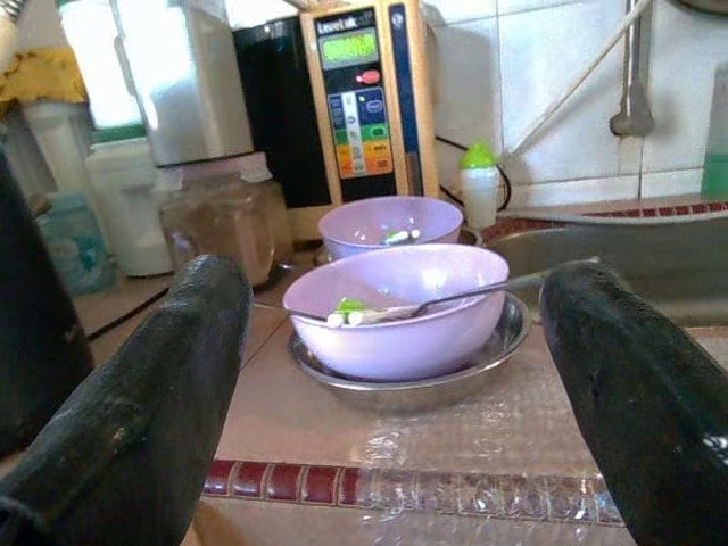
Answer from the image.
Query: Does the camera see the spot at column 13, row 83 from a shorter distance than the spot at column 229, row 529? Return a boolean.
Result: False
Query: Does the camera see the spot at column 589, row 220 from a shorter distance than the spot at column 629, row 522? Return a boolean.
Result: False
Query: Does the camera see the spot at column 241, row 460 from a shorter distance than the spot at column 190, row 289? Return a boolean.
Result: False
